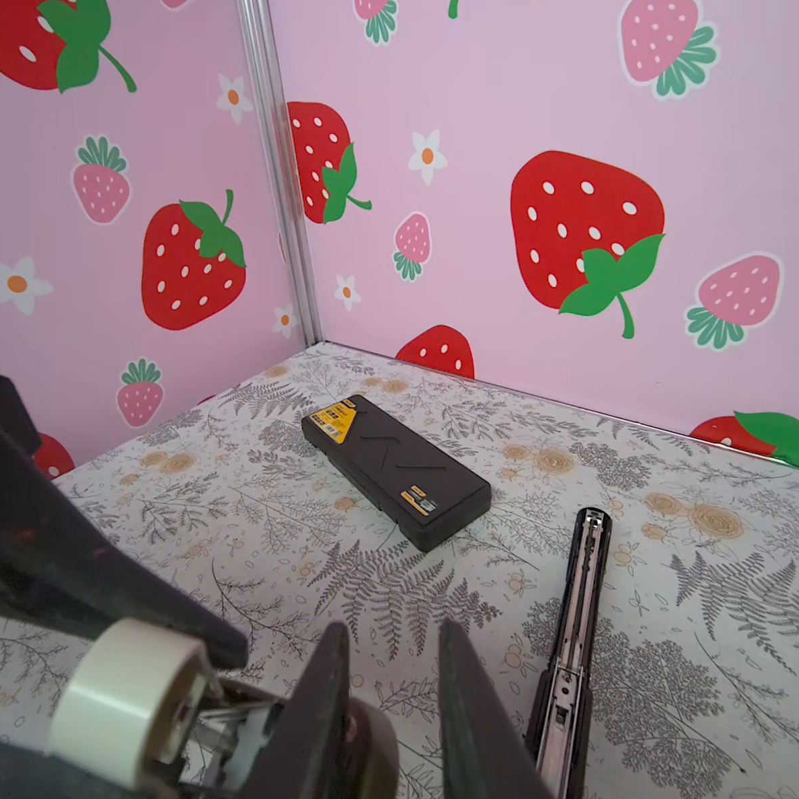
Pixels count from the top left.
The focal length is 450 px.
Determine the physical width of the black case. No need to be exact. Answer in a sentence.
From the image, the width of the black case is estimated at 0.09 metres.
Tell me the distance between the camera and the black case. No need to be exact. Answer in a sentence.
The black case lies at roughly 0.46 metres from the camera.
